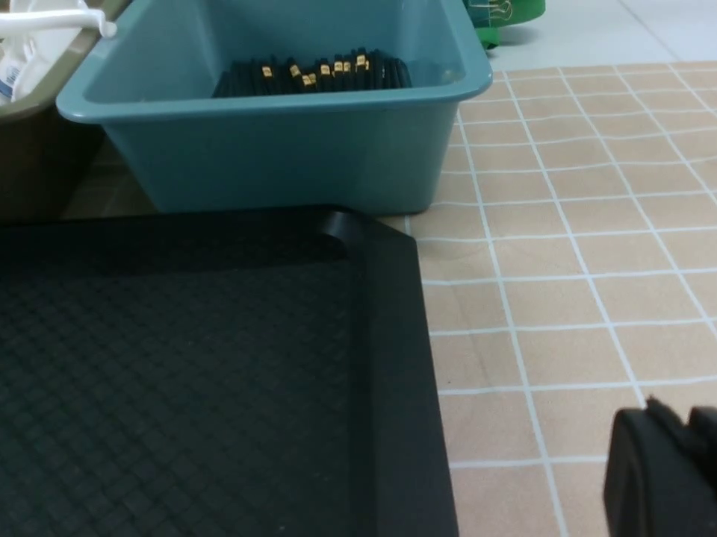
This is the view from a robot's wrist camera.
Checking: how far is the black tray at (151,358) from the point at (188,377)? Best guess: 25mm.
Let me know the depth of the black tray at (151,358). The camera is 327mm from the black tray at (151,358).
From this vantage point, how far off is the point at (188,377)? Close to 315mm.
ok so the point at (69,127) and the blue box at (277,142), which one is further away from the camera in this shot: The point at (69,127) is deeper.
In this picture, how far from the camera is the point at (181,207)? Looks like 414mm.
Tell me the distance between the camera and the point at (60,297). That's 371mm.
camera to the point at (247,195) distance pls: 406mm, roughly.
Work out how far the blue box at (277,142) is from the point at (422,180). Close to 88mm.
